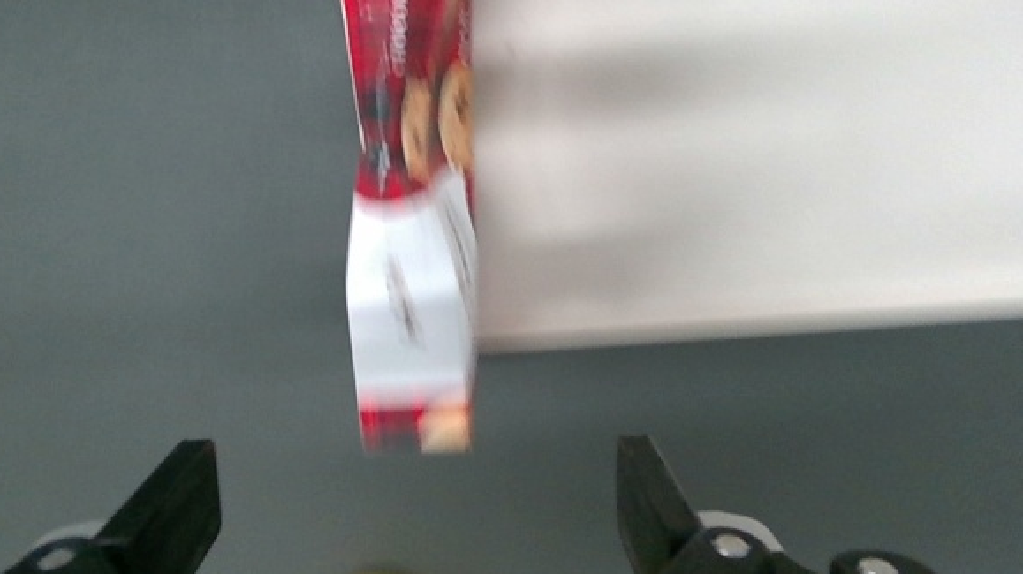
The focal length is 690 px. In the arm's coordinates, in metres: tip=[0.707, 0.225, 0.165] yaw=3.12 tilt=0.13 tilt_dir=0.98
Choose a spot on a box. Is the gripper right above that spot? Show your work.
Box: at (410, 142)
Spot straight below the gripper: (437, 329)
Error right in the image ≈ -0.008 m
Error up in the image ≈ 0.061 m
Image right, in the arm's axes = (cos(yaw), sin(yaw)) = (cos(3.12), sin(3.12)) = (-1.000, 0.022)
Image up, in the arm's axes = (-sin(yaw), cos(yaw)) = (-0.022, -1.000)
Move = error right · image right + error up · image up = -0.008 · (-1.000, 0.022) + 0.061 · (-0.022, -1.000) = (0.007, -0.061) m
Target = tip + move = (0.707, 0.225) + (0.007, -0.061) = (0.714, 0.164) m
Distance to move = √(0.007² + (-0.061)²) = 0.061 m
Lined up (within 0.02 m)? 0.061 ≥ 0.02, so no
